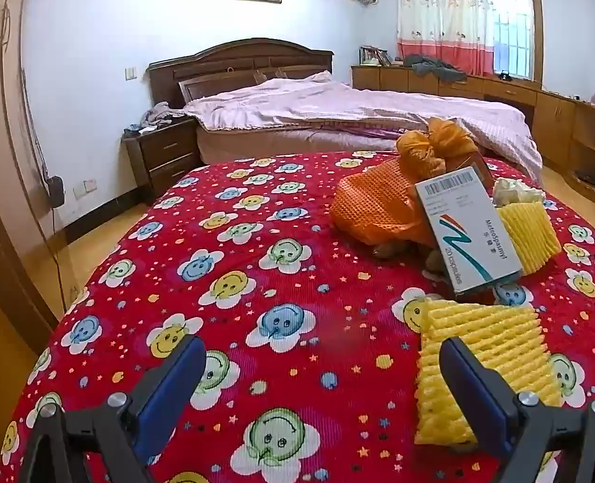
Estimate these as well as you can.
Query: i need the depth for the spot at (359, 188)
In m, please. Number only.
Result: 0.249
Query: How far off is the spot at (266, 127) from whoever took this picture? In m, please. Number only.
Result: 1.362
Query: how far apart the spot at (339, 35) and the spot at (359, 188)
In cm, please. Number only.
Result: 370.6
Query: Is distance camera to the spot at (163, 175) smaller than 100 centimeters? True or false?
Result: false
